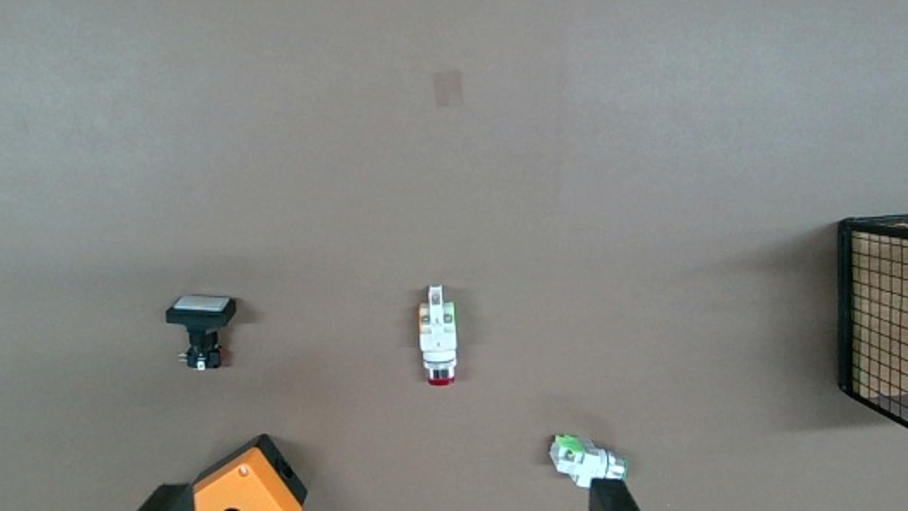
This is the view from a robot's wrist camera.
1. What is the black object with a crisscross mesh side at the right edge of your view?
It is a black wire mesh basket.
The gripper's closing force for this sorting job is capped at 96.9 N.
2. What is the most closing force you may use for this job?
The closing force may be at most 96.9 N.
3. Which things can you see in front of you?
I can see a black switch-like part with a silver square top, two white and green switch-like parts, an orange and black object, a wire mesh basket and dark gripper fingers.
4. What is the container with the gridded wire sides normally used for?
It is normally used for holding or storing items.
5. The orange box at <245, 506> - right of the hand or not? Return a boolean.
False
